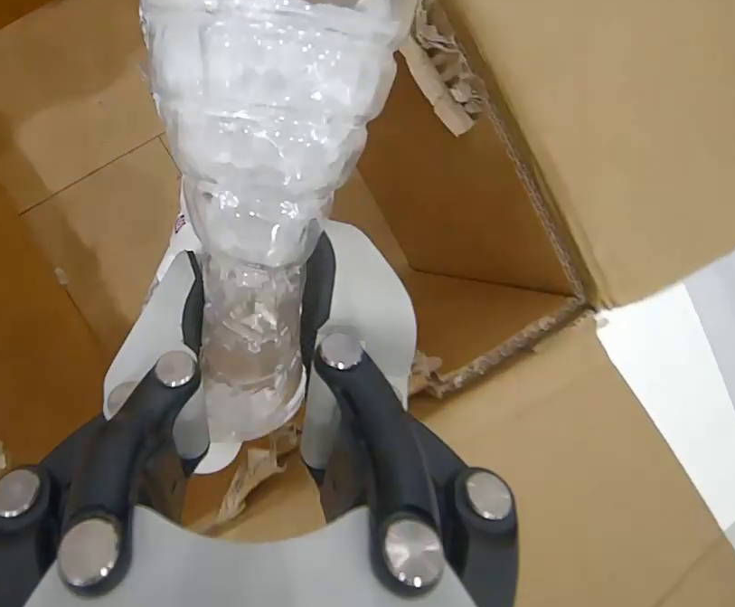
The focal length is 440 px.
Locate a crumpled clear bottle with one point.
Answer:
[284, 28]

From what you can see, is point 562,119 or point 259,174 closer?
point 259,174

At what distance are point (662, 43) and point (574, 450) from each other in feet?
0.51

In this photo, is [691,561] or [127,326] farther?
[127,326]

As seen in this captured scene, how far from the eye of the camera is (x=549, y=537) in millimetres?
189

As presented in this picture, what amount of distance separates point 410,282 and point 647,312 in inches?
9.01

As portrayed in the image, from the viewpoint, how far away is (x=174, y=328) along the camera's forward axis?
9.2 cm

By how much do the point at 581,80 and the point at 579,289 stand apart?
0.08 m

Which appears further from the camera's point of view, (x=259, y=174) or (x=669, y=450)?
(x=669, y=450)

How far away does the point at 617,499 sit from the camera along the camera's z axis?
0.631ft

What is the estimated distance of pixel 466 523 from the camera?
0.07m

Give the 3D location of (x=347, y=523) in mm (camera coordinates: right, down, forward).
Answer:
(-3, 31, 67)

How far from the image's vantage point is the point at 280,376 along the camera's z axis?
11.5 centimetres

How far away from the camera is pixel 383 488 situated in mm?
71

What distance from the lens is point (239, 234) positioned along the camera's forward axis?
0.09 metres

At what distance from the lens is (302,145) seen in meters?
0.09

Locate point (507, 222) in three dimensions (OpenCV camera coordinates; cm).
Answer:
(6.0, -3.4, 20.2)

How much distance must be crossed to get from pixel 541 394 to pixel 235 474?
0.12 m
